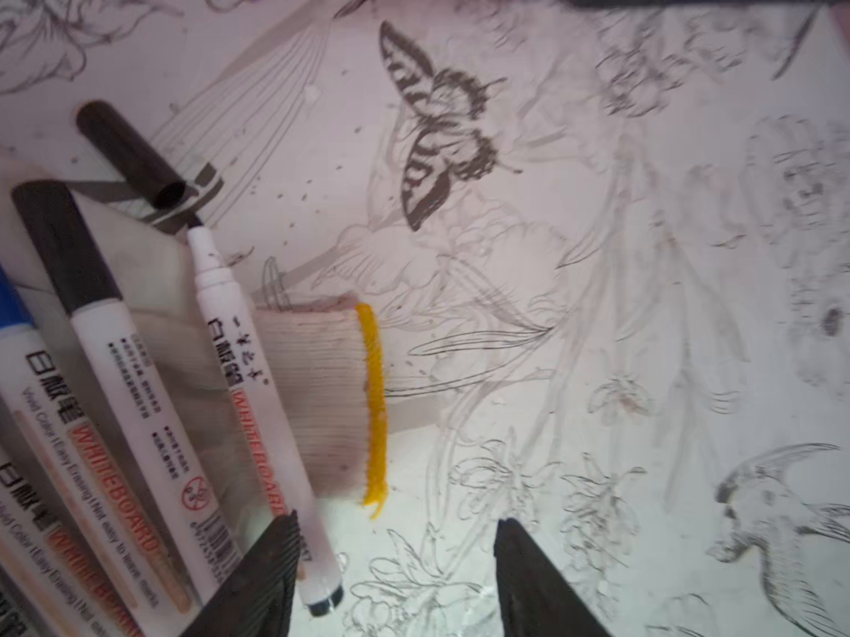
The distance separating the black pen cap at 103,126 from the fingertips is 0.150 meters.
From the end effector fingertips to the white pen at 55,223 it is 0.122 meters.
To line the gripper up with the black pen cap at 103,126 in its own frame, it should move 0.097 meters to the left and 0.088 meters up.
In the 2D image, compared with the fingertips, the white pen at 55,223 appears higher.
